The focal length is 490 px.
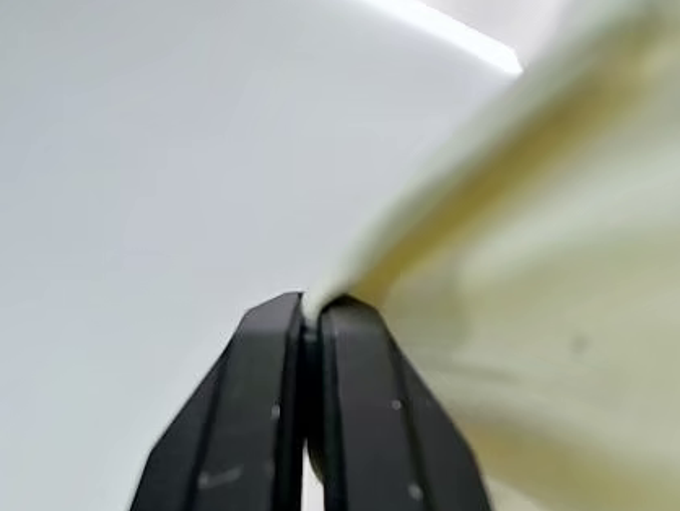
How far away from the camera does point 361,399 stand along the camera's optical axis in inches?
2.60

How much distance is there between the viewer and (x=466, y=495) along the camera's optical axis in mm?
60

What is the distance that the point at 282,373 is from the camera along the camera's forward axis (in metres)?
0.07

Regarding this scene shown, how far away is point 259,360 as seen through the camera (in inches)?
2.81

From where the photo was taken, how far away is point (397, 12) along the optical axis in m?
0.95

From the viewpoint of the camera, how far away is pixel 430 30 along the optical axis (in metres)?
0.96

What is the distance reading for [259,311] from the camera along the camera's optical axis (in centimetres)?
8.6

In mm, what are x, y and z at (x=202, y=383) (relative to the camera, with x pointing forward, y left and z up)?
(68, 19, -18)

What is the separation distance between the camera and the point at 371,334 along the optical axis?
7.8 centimetres

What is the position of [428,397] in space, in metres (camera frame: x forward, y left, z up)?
(0.068, -0.012, -0.019)

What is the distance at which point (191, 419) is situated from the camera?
63 millimetres

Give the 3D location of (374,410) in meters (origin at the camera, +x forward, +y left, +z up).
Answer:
(0.065, -0.004, -0.020)
